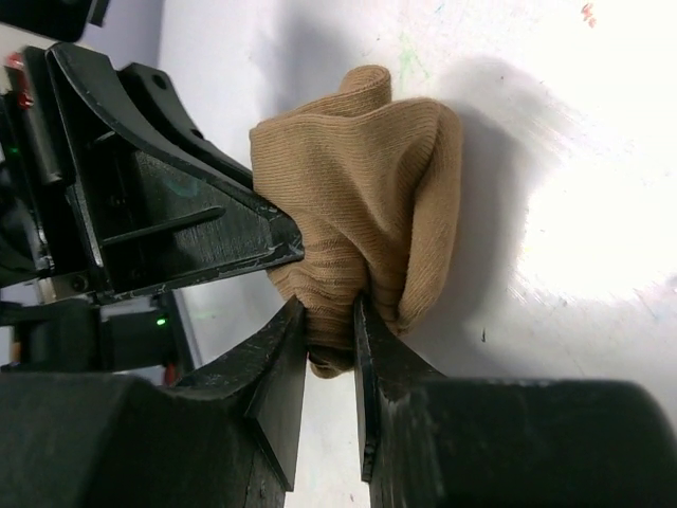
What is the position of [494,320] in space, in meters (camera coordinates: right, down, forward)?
(0.043, 0.020, 0.122)

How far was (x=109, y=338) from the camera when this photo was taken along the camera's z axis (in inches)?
16.42

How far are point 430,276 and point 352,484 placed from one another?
0.127m

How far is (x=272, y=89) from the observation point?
0.785 ft

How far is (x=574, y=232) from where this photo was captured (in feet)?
0.334

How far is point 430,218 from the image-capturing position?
4.42 inches

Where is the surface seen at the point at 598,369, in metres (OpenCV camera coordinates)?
(0.060, 0.028, 0.098)

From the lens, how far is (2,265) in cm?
18.9

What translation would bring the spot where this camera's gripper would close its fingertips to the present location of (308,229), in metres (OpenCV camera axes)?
(-0.007, -0.026, -0.019)

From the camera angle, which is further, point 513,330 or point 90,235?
point 90,235

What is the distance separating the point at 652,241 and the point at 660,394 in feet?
0.107

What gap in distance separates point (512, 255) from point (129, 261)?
0.138 m

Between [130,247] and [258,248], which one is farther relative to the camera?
[130,247]

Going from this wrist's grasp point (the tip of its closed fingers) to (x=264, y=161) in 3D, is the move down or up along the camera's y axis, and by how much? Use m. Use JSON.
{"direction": "up", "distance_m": 0.047}

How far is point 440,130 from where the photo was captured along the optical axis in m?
0.110

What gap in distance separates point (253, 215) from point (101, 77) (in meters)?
0.082

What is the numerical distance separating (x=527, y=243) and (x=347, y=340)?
0.211ft

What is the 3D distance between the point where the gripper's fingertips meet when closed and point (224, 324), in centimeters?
21.3

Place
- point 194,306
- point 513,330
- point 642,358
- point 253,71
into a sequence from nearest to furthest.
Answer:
point 642,358 < point 513,330 < point 253,71 < point 194,306

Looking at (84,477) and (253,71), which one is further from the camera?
(253,71)

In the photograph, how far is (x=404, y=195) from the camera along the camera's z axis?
0.116m

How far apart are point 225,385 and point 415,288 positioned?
62 mm

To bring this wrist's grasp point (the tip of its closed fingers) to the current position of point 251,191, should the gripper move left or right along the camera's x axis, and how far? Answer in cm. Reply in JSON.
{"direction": "left", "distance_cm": 2.7}

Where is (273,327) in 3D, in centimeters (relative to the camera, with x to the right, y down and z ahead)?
(-1.9, 2.0, 10.9)

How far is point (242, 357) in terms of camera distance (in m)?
0.089

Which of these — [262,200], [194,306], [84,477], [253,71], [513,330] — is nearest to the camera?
[84,477]

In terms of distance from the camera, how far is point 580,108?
9.9 centimetres
